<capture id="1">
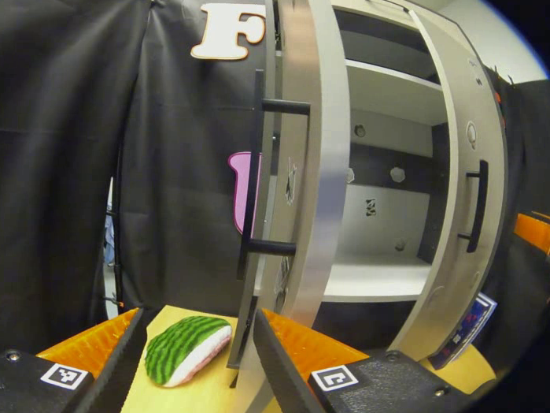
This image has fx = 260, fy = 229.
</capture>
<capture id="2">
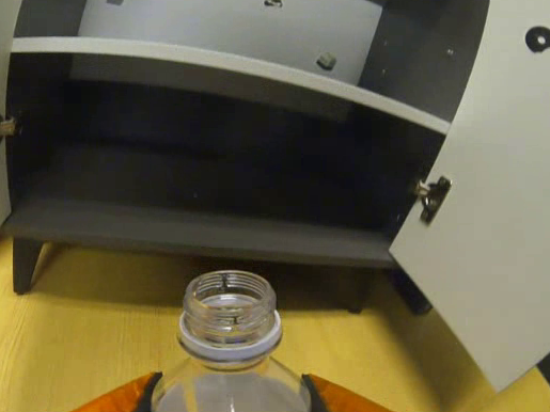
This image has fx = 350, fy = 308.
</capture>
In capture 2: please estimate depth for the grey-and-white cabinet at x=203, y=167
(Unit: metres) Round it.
about 0.46 metres
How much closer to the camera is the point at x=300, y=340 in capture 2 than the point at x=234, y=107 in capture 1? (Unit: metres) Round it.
0.31 metres
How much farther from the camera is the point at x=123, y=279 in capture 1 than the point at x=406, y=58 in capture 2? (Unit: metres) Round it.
0.27 metres
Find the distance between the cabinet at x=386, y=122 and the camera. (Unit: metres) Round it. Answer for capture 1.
about 0.64 metres
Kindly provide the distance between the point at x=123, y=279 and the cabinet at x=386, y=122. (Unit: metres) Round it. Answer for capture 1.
about 1.01 metres
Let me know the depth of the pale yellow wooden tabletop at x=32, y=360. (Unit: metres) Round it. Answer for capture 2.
about 0.23 metres
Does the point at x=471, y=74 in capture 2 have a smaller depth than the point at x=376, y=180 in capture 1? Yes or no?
yes
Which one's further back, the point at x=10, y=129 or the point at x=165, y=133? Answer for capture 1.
the point at x=165, y=133
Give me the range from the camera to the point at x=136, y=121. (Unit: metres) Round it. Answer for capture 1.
about 0.62 metres
